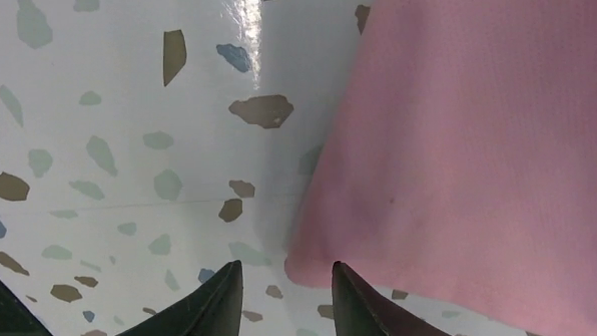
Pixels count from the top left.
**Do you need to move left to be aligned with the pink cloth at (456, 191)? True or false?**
False.

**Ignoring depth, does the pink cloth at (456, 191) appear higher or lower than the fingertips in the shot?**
Higher.

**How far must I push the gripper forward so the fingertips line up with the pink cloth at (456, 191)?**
Roughly 1.7 cm.

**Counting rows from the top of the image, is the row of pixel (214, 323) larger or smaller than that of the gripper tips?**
Larger.

